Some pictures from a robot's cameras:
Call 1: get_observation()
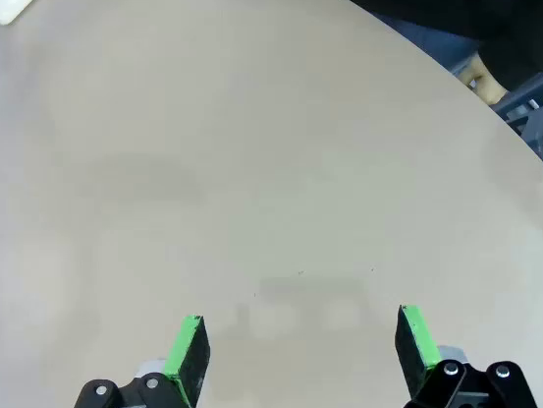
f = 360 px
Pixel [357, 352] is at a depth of 10.5 in.
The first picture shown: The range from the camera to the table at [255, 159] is 11.5 in.
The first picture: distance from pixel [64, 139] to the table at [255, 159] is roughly 7.0 in
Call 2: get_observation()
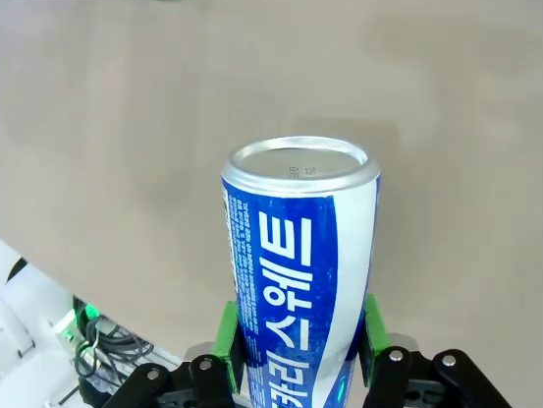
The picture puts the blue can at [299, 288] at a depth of 4.0 in.
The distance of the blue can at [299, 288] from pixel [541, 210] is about 5.4 in.
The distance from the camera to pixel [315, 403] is 4.8 in.
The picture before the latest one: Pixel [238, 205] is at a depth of 11.2 in.
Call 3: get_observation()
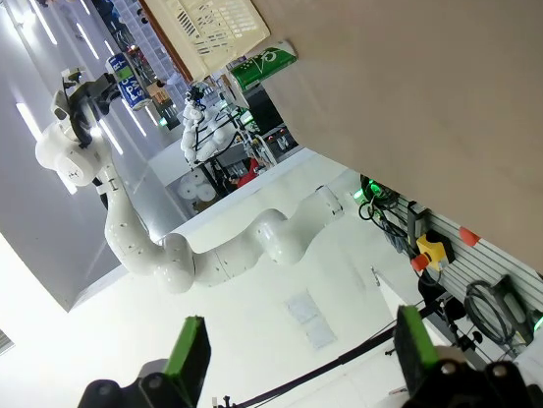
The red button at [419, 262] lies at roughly 32.6 in from the camera.
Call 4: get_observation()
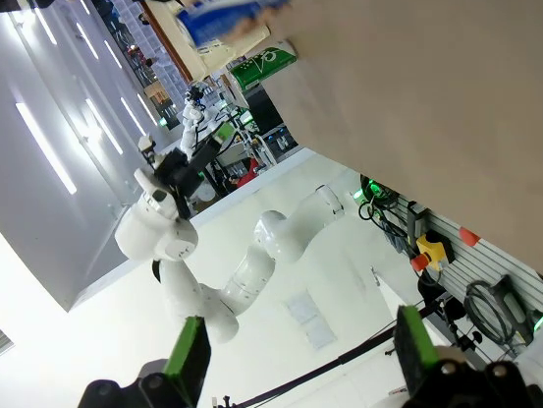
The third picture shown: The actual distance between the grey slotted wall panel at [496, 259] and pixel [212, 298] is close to 71.3 in.
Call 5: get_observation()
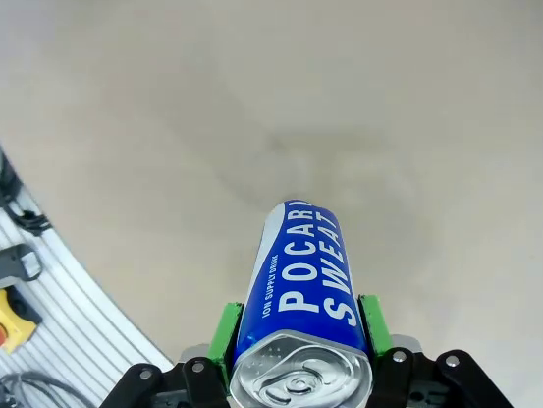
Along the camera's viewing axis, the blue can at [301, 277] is 4.9 in out.
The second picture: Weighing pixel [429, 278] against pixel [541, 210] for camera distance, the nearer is pixel [541, 210].
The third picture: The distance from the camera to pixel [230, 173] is 196.4 in.
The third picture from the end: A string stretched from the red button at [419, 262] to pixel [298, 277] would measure 56.5 in.
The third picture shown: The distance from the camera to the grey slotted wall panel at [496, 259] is 23.8 in.
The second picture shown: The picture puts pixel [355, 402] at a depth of 9.3 in.
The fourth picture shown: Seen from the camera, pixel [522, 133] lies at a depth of 9.7 in.
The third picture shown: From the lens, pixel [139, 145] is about 231.2 in away.
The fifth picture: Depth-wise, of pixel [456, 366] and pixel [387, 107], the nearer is pixel [456, 366].
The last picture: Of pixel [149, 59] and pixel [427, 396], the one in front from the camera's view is pixel [427, 396].
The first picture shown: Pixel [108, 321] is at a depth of 10.1 in.
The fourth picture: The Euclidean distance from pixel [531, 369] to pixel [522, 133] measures 12.3 in.
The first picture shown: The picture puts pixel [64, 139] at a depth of 11.1 in.
